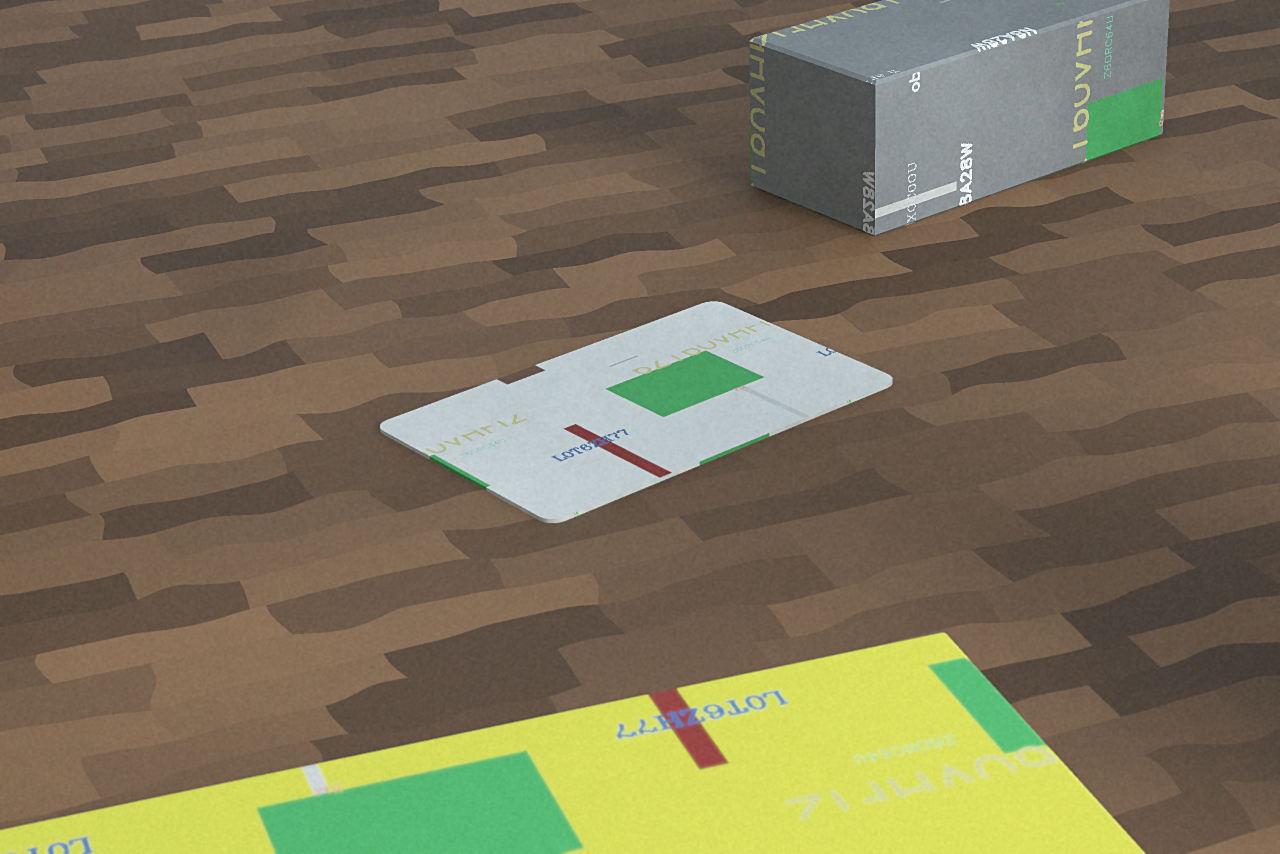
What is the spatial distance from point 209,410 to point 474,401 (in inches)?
2.01

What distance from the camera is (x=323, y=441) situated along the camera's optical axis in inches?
21.14

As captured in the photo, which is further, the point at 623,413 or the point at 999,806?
the point at 623,413

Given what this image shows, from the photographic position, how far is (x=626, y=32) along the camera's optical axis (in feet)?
2.46

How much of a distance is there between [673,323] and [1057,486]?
101mm

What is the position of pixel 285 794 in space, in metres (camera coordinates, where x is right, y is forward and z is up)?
(-0.040, 0.321, -0.041)

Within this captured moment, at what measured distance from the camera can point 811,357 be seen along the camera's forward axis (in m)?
0.56

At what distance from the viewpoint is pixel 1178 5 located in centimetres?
75.7

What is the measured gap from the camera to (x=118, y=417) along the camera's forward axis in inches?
21.62

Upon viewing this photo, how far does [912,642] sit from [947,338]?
0.754 ft

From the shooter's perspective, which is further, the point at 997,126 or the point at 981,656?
the point at 997,126

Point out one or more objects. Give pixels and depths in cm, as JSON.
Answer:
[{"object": "box", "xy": [949, 101], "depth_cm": 61.9}]

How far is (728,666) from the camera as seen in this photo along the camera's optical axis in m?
0.46

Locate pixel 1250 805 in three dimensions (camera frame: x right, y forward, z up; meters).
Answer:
(0.089, 0.419, -0.055)

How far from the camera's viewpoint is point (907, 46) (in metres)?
0.62

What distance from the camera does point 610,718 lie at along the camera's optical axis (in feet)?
1.09

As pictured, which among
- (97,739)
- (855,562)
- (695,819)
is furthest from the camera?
(855,562)

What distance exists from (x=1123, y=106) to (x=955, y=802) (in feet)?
1.21
